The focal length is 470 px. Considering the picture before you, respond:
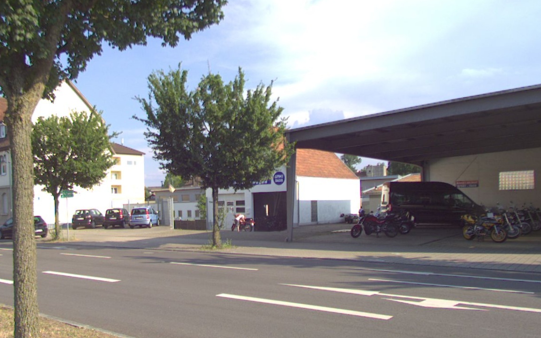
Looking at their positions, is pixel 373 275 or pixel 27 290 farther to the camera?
pixel 373 275

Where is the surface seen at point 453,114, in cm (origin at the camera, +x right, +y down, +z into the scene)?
(628, -179, 1782)

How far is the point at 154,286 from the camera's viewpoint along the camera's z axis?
931 centimetres

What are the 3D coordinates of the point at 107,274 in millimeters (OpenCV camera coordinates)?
(-4161, 2615, 11389)

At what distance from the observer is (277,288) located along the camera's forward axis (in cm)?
912

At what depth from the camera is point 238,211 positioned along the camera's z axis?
1552 inches

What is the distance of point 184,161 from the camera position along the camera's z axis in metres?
19.7

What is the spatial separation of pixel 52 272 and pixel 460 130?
1738 cm

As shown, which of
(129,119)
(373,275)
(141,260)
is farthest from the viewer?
(129,119)

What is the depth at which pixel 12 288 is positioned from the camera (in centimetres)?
888

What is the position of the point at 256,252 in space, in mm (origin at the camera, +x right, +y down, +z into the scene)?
(-534, 3047, 17586)

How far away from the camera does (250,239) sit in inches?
923

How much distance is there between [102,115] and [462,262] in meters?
20.3

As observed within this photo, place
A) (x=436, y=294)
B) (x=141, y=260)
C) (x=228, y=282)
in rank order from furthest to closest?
(x=141, y=260) > (x=228, y=282) > (x=436, y=294)

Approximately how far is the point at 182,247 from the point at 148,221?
44.6 feet

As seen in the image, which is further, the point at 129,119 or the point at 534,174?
the point at 534,174

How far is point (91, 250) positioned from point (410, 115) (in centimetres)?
1426

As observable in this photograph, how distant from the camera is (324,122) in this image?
2003cm

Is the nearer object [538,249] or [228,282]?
[228,282]

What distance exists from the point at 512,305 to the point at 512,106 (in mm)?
10919

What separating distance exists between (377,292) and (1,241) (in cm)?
2720

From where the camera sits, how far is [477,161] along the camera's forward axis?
36.1m

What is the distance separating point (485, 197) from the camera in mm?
35638
